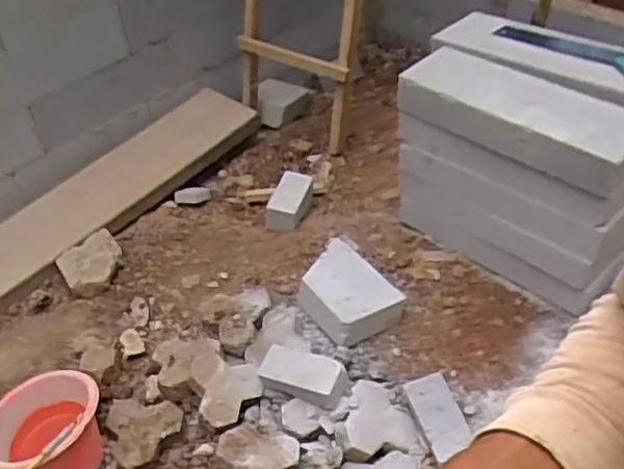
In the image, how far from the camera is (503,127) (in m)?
1.503

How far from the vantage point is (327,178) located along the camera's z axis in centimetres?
235.1

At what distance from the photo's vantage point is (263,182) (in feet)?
7.916

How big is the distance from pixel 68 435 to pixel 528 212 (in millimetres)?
1169

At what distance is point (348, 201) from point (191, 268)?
1.864 feet

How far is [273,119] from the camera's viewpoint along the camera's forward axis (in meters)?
2.677

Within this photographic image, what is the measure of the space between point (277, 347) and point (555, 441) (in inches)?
52.70

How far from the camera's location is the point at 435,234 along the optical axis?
6.494 ft

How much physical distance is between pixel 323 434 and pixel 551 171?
809 mm

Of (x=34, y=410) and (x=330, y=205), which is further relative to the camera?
(x=330, y=205)

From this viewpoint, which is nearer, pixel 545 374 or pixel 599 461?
pixel 599 461

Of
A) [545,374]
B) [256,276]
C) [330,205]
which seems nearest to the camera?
[545,374]

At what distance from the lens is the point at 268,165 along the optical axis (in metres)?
2.466

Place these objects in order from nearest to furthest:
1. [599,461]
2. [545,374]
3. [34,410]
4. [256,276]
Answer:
[599,461] < [545,374] < [34,410] < [256,276]

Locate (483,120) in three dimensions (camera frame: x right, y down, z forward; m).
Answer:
(0.373, -0.250, 1.519)

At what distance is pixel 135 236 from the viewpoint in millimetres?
2167

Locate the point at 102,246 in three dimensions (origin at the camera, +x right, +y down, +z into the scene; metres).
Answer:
(-0.652, 0.038, 2.060)

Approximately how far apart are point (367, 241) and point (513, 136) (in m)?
0.614

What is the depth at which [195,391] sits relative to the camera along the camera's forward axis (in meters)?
1.655

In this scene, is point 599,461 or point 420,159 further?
point 420,159

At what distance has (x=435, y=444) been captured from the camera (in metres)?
1.531

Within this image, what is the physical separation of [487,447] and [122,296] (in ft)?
5.914

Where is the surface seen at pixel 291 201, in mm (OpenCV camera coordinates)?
(-66, -106, 2158)
